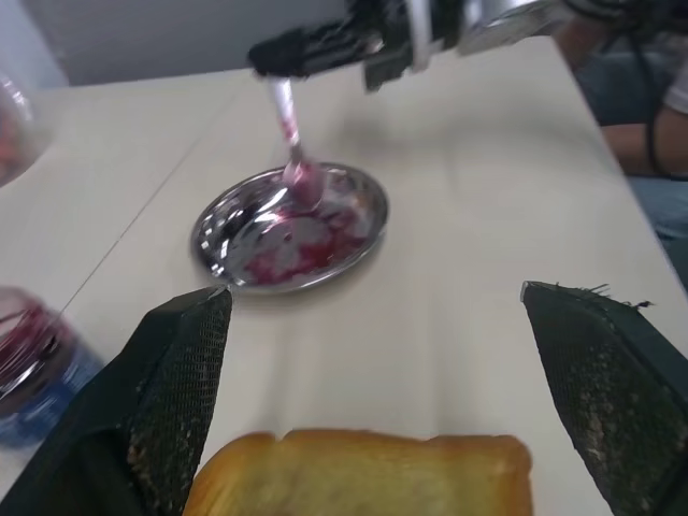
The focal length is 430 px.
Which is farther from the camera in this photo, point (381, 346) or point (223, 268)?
point (223, 268)

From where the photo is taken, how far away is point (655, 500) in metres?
0.06

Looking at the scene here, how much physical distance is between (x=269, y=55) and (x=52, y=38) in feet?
2.33

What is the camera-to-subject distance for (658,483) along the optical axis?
0.197 feet

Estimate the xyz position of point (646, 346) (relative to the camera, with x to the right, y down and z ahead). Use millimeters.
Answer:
(46, 13, 64)

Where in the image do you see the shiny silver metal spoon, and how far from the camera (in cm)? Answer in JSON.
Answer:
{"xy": [296, 161], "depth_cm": 32.3}

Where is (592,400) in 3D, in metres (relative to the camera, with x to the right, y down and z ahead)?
(0.043, 0.024, 0.074)

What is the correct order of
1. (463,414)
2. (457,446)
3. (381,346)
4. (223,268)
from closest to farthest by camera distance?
(457,446), (463,414), (381,346), (223,268)

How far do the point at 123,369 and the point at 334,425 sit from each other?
6.30 inches

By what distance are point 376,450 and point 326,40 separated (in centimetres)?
23.3

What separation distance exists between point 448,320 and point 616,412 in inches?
6.87

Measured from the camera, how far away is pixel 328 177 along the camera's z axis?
1.061 ft

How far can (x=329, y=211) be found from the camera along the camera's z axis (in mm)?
317

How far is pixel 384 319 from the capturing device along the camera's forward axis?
0.25m

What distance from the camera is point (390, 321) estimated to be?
24.7 cm

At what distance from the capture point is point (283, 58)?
266 mm

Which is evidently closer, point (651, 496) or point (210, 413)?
point (651, 496)

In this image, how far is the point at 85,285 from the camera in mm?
319
